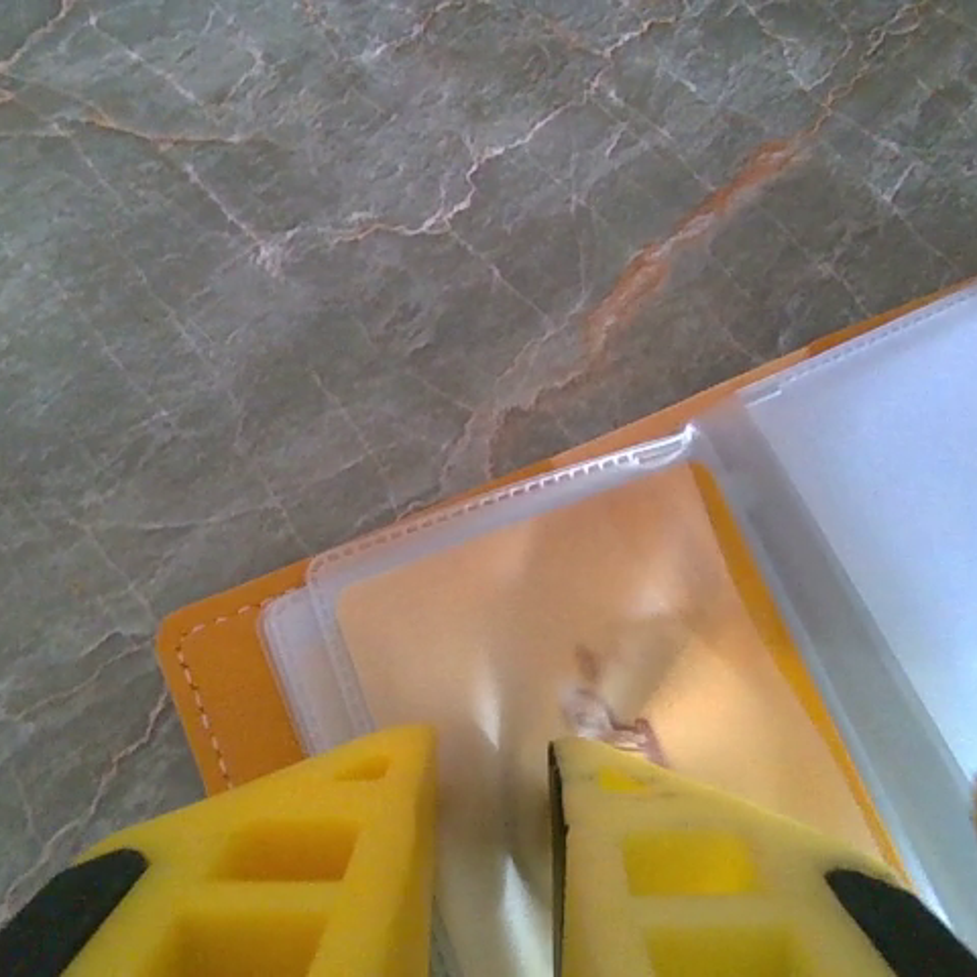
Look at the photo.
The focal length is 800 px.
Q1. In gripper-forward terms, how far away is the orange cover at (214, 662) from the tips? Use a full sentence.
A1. The along-axis distance from the fingertips to the orange cover at (214, 662) works out to 14 mm.

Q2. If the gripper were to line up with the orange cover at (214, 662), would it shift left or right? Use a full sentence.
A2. To bring the tool in line with the orange cover at (214, 662), nudge it left.

